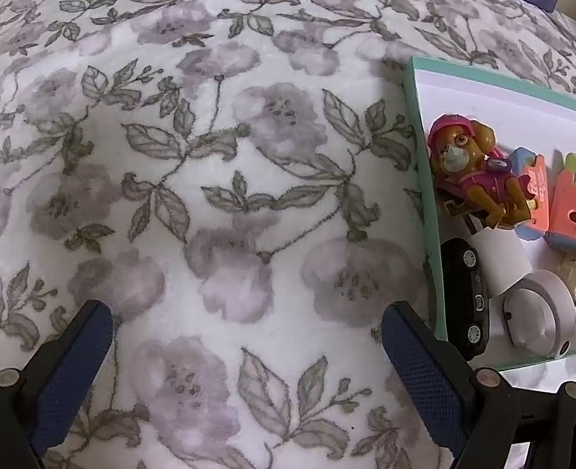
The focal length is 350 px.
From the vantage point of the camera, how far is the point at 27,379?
0.210ft

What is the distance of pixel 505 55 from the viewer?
30.2 cm

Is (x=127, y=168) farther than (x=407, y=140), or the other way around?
(x=407, y=140)

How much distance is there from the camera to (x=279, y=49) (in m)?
0.275

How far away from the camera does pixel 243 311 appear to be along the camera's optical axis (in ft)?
0.669

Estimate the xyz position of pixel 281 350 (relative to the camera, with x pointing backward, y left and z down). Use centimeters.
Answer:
(-19.8, 0.3, 6.8)

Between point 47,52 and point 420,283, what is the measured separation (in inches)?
15.88

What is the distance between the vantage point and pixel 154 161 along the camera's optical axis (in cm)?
23.2

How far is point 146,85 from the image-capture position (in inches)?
10.03

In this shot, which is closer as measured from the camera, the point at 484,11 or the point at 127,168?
the point at 127,168

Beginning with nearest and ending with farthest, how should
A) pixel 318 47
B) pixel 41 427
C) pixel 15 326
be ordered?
1. pixel 41 427
2. pixel 15 326
3. pixel 318 47

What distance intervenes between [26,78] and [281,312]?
319 millimetres

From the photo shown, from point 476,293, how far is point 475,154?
7.9 centimetres

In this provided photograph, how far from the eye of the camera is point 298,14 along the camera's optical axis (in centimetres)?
29.1

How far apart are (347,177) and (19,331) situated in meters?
0.253

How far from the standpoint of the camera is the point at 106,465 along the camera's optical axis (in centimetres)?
16.2

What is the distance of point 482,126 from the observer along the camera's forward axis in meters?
0.183

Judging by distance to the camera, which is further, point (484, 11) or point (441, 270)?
point (484, 11)

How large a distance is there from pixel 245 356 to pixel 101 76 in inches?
10.16

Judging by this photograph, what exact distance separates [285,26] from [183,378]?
0.296m

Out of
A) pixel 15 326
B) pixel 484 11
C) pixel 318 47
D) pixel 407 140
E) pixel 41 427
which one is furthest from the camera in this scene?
pixel 484 11

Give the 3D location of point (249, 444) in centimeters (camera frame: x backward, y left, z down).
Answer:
(-17.7, 1.9, 12.2)

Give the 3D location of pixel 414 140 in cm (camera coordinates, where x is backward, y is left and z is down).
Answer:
(-25.2, -9.9, -7.0)
